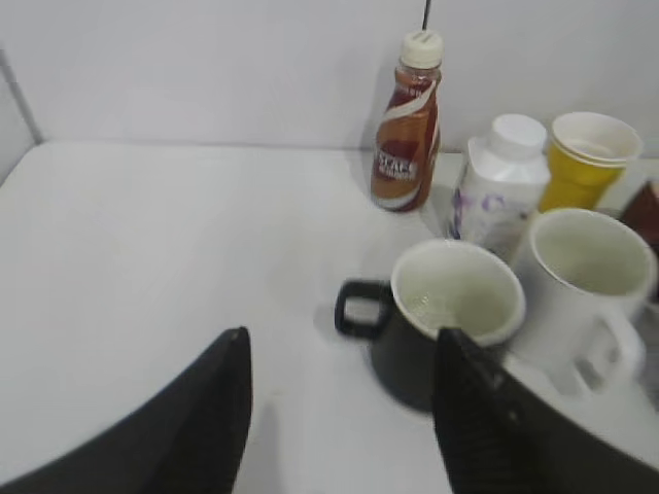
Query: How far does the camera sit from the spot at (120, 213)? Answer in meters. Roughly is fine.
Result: 0.47 m
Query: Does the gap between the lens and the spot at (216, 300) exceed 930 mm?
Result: no
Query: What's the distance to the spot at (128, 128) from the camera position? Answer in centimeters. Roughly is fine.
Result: 54 cm
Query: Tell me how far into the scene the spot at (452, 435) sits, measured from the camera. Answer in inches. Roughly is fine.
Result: 4 in
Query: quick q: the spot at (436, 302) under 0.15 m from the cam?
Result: no
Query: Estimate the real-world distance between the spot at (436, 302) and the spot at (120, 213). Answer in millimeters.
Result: 295 mm
